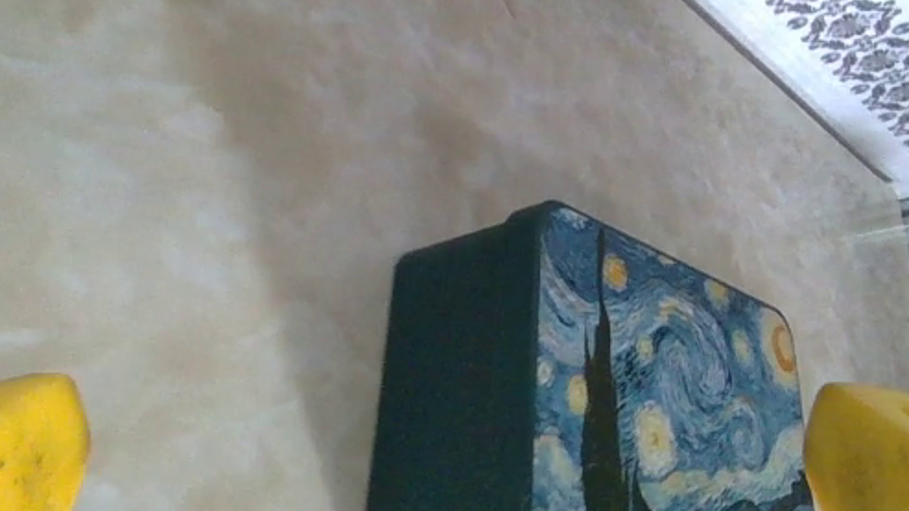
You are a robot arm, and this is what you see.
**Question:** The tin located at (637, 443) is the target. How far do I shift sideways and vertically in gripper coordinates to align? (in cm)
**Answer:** right by 6.1 centimeters, down by 11.2 centimeters

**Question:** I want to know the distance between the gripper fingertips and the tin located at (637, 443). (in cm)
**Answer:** 16.0 centimeters

